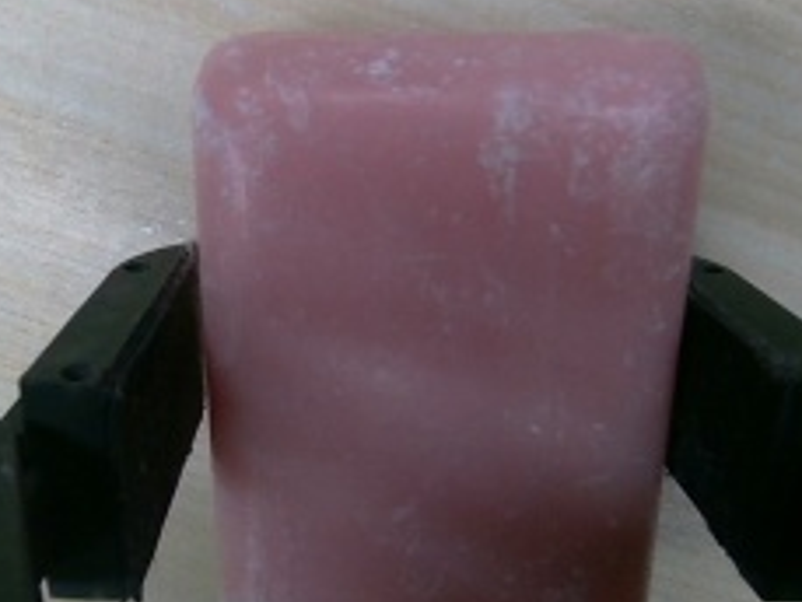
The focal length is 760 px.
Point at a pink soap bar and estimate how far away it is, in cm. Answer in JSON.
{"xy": [446, 176], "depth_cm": 7.0}
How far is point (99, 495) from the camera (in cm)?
6.9
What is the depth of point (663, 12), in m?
0.097
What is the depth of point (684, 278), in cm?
7.3
